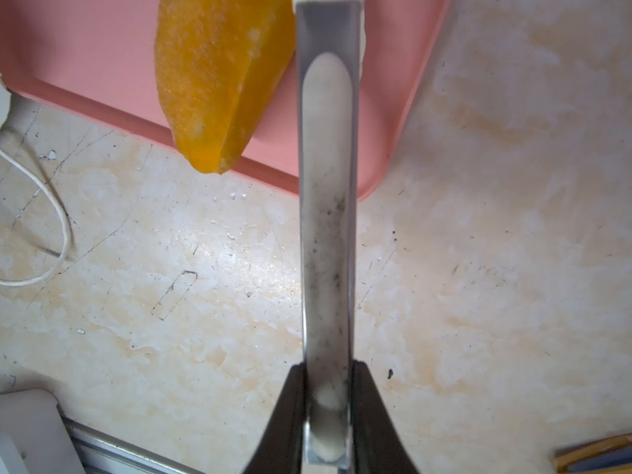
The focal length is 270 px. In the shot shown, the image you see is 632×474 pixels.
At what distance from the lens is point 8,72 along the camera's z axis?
176 mm

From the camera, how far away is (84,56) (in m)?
0.174

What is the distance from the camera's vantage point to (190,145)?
0.403 ft

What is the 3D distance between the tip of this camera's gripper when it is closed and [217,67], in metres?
0.123

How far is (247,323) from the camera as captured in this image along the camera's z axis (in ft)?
0.725

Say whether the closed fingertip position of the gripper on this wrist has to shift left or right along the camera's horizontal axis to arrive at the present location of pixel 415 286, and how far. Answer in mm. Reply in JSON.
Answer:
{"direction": "right", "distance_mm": 72}

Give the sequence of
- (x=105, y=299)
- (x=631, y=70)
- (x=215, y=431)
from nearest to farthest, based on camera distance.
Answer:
(x=631, y=70), (x=105, y=299), (x=215, y=431)

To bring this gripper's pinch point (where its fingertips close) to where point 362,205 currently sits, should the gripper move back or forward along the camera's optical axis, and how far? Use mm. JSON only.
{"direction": "forward", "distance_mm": 88}

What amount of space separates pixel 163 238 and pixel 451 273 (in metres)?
0.217

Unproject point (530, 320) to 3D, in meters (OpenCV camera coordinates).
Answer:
(0.159, 0.058, 0.193)

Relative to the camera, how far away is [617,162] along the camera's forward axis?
0.158m

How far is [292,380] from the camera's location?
0.079 m

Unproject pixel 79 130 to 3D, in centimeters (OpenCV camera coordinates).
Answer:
(-16.6, -7.1, 19.1)

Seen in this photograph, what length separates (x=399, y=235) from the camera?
18.6 centimetres

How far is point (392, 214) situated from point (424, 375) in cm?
13.0

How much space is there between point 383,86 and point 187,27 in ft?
0.348

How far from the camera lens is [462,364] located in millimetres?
209

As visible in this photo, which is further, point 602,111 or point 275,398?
point 275,398

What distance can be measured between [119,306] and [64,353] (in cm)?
8.1

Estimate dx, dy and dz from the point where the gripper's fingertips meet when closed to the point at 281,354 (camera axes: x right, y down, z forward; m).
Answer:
(-0.030, 0.043, 0.131)

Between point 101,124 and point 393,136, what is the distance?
18.7cm

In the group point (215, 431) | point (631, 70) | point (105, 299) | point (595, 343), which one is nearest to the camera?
point (631, 70)

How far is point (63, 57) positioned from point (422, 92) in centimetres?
23.2

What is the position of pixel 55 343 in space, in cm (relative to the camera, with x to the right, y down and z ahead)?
(-23.5, 9.0, 25.0)

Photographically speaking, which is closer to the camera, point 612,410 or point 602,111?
point 602,111

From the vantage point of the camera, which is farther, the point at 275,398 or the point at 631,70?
the point at 275,398

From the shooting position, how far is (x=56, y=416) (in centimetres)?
26.7
